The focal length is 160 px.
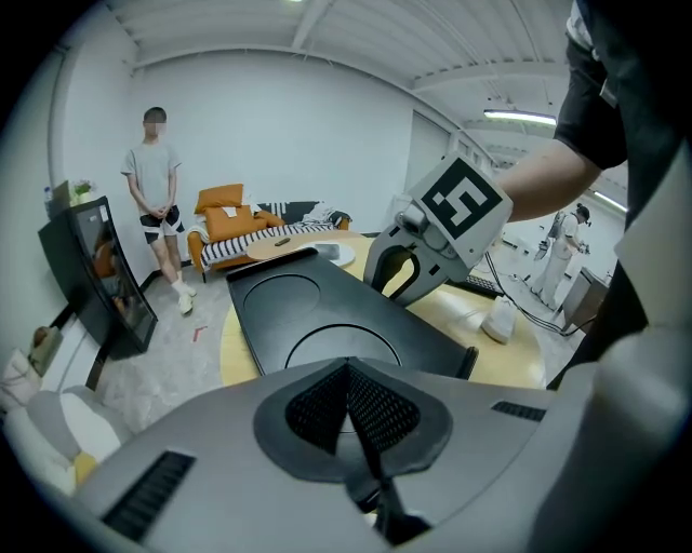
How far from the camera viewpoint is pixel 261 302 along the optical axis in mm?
151

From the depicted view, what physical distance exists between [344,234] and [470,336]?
55.62 inches

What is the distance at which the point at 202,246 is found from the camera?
50.02 inches

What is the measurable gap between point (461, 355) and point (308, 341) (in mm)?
125

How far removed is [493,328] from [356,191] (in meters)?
2.65

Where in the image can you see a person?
[151,194]

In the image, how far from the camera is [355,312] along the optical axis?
0.15 metres

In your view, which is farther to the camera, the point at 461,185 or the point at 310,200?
the point at 310,200

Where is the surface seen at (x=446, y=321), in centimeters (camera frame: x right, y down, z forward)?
(16.2, 6.8, 23.4)

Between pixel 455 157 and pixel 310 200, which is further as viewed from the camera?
pixel 310 200

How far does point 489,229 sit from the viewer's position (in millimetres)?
106

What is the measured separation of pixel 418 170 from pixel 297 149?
7.924ft

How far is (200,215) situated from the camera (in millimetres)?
1306

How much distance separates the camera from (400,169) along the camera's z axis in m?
2.56

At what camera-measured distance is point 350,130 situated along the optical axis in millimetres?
1858

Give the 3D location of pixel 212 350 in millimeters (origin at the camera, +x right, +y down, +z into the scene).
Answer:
(-856, 464, 838)

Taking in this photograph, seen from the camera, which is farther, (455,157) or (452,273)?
(452,273)

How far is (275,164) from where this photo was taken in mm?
1706
